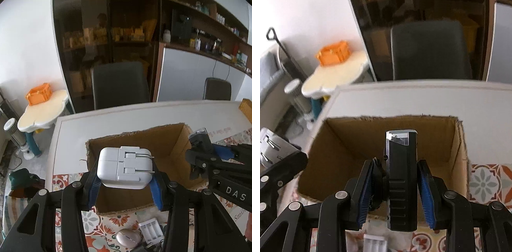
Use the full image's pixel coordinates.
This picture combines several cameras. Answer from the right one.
[INFO] sensor-to-white battery holder at pixel column 374, row 246 distance (centimeters): 24.4
[INFO] the spot at column 338, row 43 camera depth (centimeters): 134.0
[INFO] the spot at column 461, row 6 depth from viewpoint (centimeters): 70.1
[INFO] closer: the black bike light at pixel column 401, row 179 or the box at pixel column 438, row 138: black bike light
